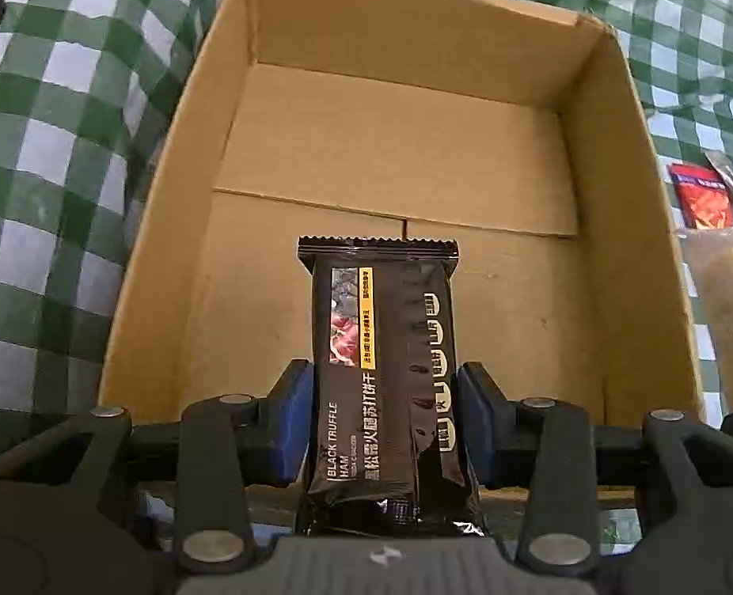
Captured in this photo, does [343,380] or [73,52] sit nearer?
[343,380]

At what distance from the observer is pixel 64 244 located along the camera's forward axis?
273 millimetres

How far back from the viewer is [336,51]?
0.427 metres

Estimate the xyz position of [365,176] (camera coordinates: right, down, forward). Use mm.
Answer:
(-1, -85, 409)

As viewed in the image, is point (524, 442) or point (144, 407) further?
point (144, 407)

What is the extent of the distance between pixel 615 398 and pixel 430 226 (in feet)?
0.554

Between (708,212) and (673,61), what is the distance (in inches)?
7.71

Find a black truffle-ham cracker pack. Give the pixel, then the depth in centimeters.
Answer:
[382, 336], 14.0 centimeters

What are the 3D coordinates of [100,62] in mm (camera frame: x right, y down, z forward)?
(-155, -130, 294)

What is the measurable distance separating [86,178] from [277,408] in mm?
238

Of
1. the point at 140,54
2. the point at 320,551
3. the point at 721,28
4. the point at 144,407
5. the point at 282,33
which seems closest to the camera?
the point at 320,551

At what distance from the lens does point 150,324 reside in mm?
277

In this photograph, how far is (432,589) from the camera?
57mm

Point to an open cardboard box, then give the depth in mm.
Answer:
(620, 145), 359 mm

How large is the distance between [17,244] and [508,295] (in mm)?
295

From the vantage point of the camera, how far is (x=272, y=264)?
37.1 centimetres

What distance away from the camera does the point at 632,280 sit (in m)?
0.332

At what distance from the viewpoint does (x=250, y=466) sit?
97 millimetres

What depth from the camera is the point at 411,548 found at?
0.209 ft
